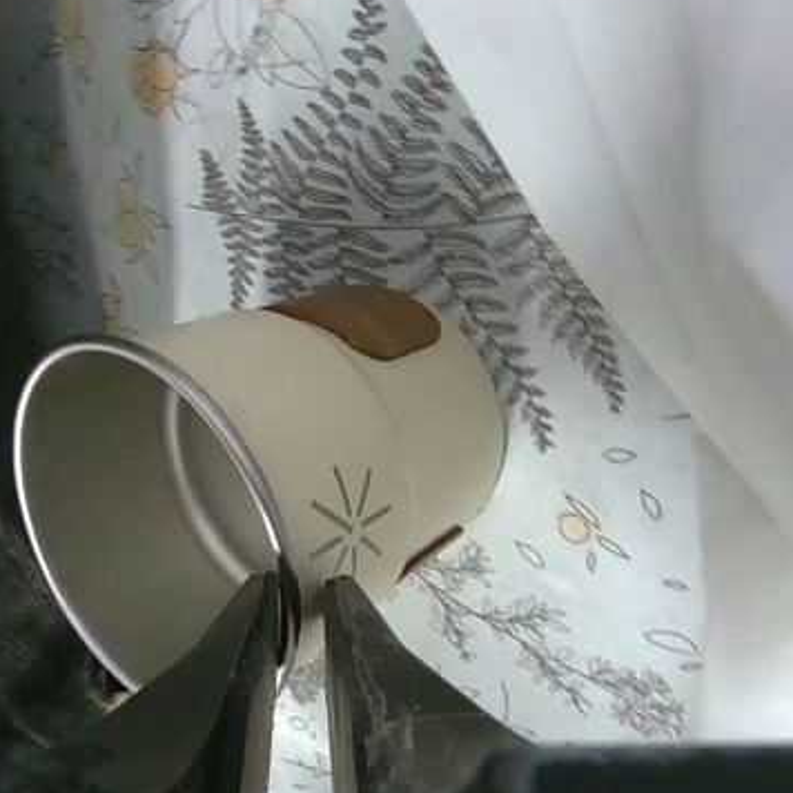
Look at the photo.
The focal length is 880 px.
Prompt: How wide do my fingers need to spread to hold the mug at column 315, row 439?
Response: 2.5 inches.

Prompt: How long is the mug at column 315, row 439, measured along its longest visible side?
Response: 4.1 inches.

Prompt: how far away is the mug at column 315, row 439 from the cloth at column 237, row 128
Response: 4.4 inches.

